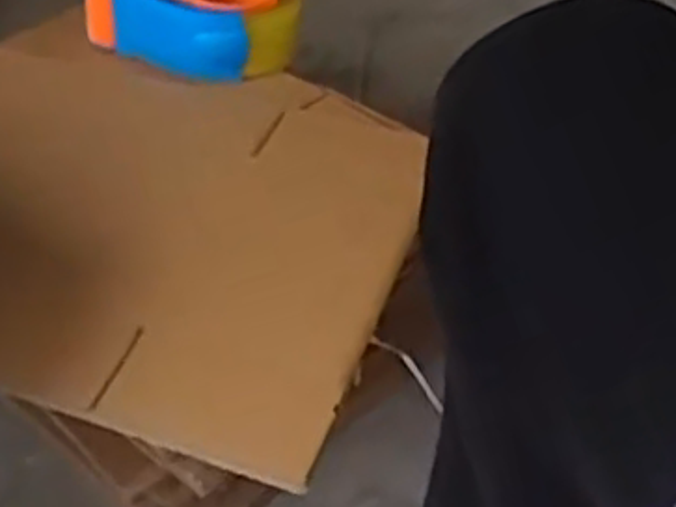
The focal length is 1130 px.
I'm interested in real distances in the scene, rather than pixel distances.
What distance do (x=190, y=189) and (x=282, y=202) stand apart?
62mm

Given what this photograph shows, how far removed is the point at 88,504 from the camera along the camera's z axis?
32.21 inches

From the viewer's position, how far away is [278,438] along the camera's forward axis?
61.1 centimetres

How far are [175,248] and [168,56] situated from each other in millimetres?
195

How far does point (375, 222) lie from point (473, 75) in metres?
0.278

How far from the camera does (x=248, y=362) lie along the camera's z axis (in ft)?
2.122

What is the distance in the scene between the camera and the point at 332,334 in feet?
2.162

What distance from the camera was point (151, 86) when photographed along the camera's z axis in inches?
32.94

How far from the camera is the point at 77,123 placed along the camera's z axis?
81.9 cm

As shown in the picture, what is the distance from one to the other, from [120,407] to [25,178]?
216 millimetres

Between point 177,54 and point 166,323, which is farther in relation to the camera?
point 177,54

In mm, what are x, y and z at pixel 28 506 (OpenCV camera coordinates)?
(-223, 182, 818)

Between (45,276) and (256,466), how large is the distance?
186mm

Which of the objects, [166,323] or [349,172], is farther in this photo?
[349,172]

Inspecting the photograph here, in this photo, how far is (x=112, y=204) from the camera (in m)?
0.742

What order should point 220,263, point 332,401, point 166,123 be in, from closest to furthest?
1. point 332,401
2. point 220,263
3. point 166,123

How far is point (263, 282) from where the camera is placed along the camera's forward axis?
0.694m

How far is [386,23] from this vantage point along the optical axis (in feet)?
4.204

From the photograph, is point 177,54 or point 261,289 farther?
point 177,54

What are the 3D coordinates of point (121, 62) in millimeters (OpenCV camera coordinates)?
(-168, -148, 860)

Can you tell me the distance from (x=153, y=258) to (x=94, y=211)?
6.1cm

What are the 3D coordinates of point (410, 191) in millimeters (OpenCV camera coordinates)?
(46, -41, 739)

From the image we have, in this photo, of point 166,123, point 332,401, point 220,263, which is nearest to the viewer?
point 332,401
